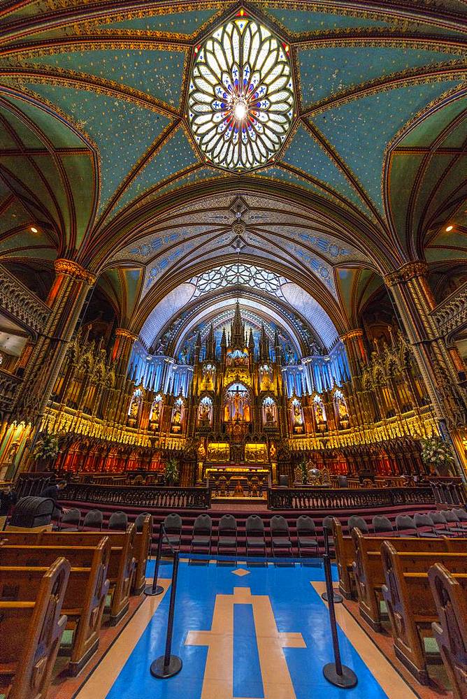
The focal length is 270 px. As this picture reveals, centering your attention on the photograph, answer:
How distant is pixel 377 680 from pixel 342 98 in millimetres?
16877

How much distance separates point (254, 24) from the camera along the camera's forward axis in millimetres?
10859

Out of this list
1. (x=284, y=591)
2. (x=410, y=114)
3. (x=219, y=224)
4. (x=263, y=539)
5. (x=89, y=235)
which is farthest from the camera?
(x=219, y=224)

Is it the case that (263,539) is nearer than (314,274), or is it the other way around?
(263,539)

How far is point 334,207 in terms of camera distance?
1516 cm

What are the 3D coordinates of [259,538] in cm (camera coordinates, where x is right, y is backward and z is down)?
(61, -638, 449)

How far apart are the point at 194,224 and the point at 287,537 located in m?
18.6

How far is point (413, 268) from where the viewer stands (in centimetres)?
1316

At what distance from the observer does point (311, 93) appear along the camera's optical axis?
11.9 m

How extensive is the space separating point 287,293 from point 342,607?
24.0 metres

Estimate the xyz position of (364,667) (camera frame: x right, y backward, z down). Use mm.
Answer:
(1321, -2705, 3202)

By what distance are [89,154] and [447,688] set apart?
18.2m

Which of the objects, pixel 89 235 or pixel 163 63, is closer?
pixel 163 63

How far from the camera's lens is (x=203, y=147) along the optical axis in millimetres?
14602

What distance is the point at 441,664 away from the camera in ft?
8.80

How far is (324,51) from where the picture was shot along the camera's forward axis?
416 inches

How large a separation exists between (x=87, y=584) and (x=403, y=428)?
15797mm

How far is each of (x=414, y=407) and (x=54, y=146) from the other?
845 inches

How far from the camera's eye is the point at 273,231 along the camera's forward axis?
2009 cm

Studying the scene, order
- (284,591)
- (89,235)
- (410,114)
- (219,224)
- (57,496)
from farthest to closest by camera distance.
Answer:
(219,224), (89,235), (410,114), (57,496), (284,591)

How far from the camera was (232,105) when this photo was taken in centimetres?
1347

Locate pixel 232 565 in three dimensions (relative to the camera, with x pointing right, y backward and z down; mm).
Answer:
(-22, -5691, 4573)
